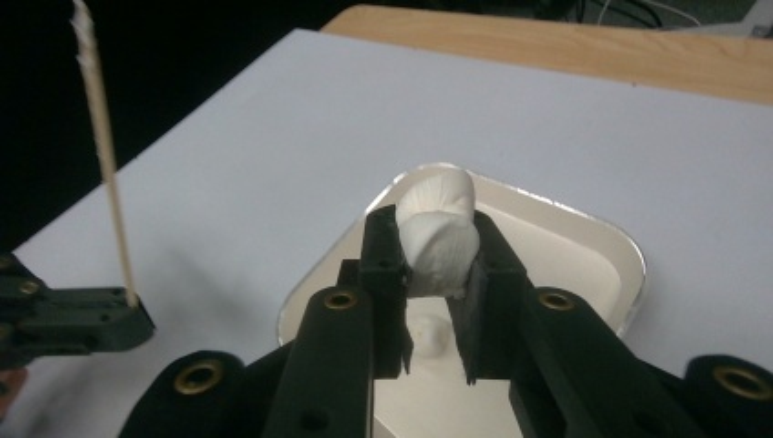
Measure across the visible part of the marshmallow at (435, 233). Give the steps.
True size ≈ 1.7 cm
Edges: (399, 237), (475, 230)
Size in the image = √((475 − 399)² + (237 − 230)²) = 76 px
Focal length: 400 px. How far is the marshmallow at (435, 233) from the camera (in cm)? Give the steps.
Depth = focal length × true size / size in the image = 400 × 1.7 / 76 = 8.9 cm
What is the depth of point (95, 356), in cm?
27.1
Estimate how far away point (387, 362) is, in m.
0.082
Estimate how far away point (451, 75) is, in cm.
34.5
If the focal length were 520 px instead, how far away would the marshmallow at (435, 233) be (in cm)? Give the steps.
Depth = focal length × true size / size in the image = 520 × 1.7 / 76 = 11.6 cm
